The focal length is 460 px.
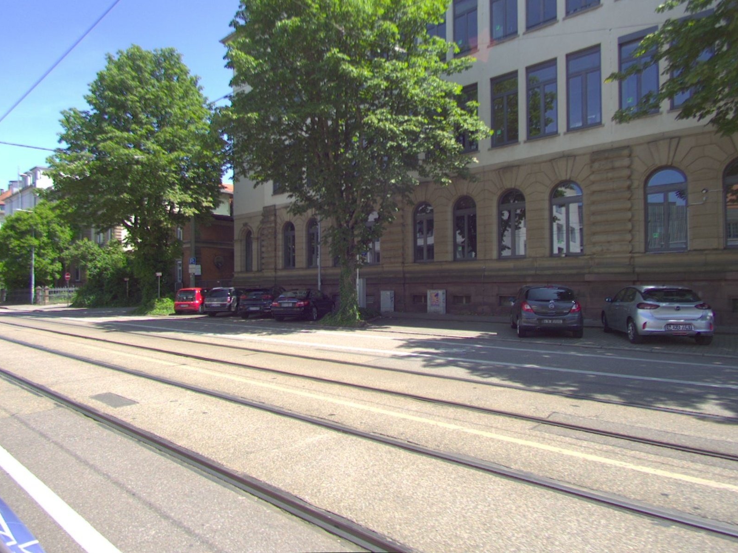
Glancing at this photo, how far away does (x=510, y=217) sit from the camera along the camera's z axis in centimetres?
2209

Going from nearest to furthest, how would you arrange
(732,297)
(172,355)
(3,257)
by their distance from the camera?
(172,355) → (732,297) → (3,257)

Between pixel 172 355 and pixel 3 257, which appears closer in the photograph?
pixel 172 355

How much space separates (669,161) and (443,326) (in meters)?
9.74

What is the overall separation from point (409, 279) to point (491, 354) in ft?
39.5

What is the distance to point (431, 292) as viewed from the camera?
21895 millimetres

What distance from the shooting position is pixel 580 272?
17.9m

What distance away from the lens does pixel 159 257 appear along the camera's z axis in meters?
27.8

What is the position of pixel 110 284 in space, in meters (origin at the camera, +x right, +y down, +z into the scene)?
(-19.81, 0.58, 34.68)

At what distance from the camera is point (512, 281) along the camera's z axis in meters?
19.4

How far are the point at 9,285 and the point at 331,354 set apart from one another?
53124mm

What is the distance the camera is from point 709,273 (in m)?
15.3

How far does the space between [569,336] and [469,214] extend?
956 cm

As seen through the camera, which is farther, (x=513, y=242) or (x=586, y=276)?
(x=513, y=242)

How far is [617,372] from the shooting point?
8.49 meters

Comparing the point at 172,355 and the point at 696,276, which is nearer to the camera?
the point at 172,355

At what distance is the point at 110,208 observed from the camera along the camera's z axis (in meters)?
23.8

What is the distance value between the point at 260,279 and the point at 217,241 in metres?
9.82

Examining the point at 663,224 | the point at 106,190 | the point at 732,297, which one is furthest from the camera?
the point at 106,190

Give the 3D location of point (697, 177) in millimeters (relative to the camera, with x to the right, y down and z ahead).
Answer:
(10966, -3211, 15704)

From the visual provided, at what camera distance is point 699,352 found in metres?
10.9

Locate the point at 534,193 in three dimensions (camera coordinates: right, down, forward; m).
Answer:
(6.78, -3.32, 19.07)

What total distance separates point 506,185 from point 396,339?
30.2 ft
